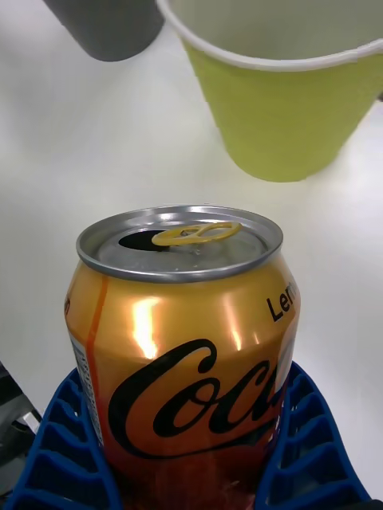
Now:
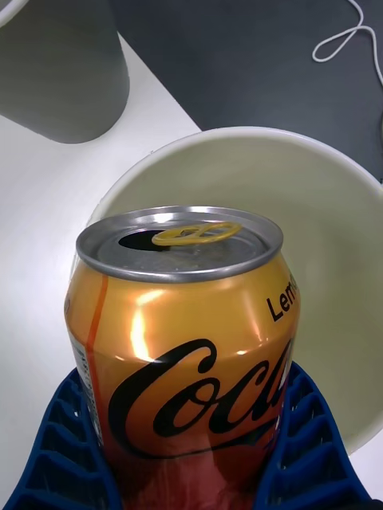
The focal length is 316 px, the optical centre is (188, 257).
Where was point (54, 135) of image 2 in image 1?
[113, 47]
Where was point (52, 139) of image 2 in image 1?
[110, 58]
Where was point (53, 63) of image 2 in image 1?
out of view
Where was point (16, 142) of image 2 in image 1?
[80, 74]
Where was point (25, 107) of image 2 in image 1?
out of view
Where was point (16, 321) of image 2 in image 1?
[88, 218]
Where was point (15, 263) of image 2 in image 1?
[85, 168]
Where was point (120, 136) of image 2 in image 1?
[168, 45]
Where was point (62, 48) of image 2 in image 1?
out of view
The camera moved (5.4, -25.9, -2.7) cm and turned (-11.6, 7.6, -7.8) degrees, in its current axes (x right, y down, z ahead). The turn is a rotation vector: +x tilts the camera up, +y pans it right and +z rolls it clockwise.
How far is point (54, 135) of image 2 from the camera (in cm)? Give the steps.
Match in image 1: (113, 47)
Lens distortion: too large to triangulate
Depth by eye ~ 40.2 cm
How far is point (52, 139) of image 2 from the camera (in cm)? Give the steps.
Match in image 1: (110, 58)
Lens distortion: small
Corrected for the turn = (110, 58) rotated by (11.6, -7.6, 7.8) degrees = (85, -73)
Shift in y = -73 - 139 = -212 px
Pixels from centre = -73 - 257 = -330 px
Depth = (focal length * move down - pixels from centre * move ahead) / shift = (316 * (-25.9) - (-330) * (-2.7)) / (-212) = (-8184.4 - 891) / (-212) = -9075.4 / (-212) = 42.8 cm
